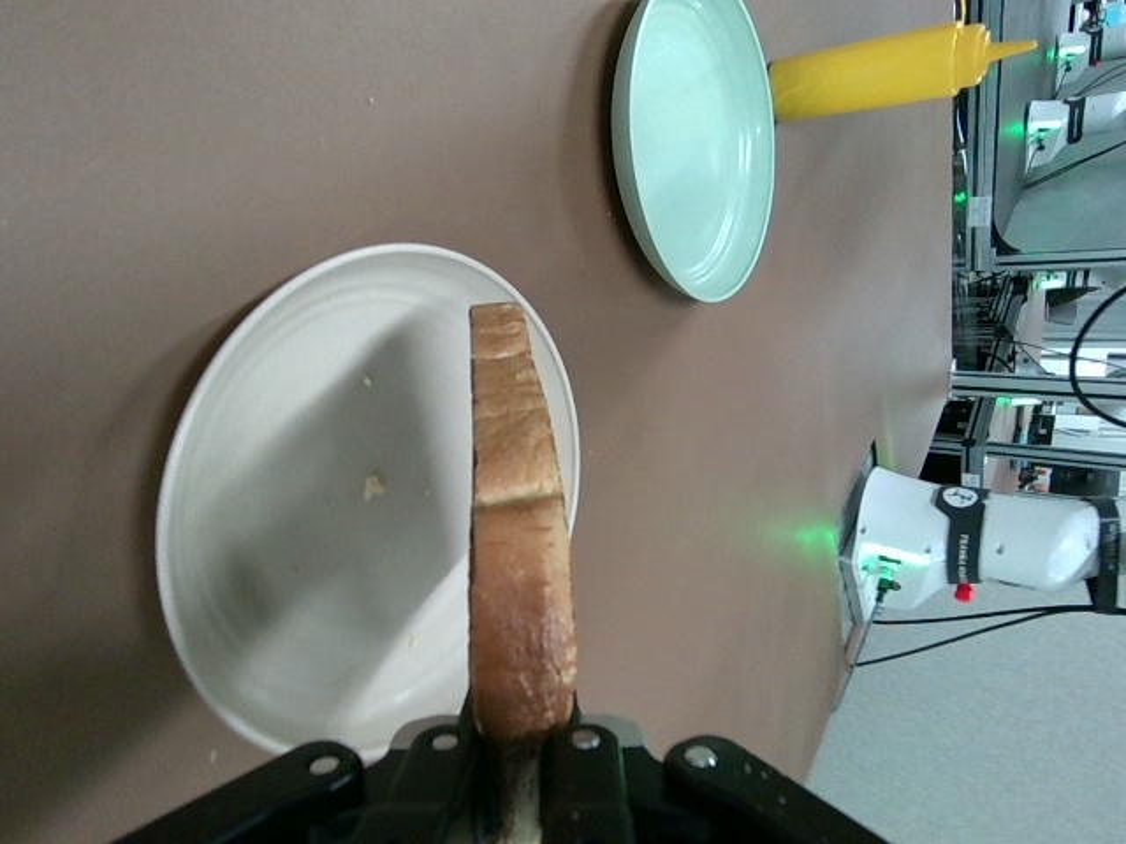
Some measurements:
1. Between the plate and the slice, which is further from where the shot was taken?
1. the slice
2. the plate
2
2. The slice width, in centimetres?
1.6 centimetres
